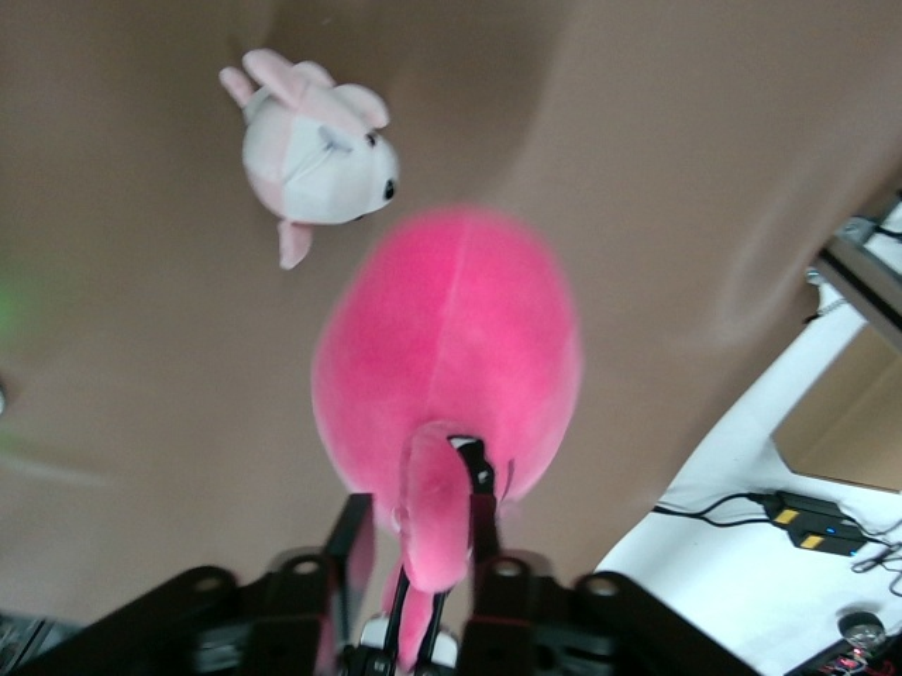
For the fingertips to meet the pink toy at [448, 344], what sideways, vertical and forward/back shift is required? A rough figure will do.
Right 0in, up 2in and forward 1in
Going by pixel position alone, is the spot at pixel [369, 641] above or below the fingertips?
Below
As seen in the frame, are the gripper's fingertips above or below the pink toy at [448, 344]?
Below
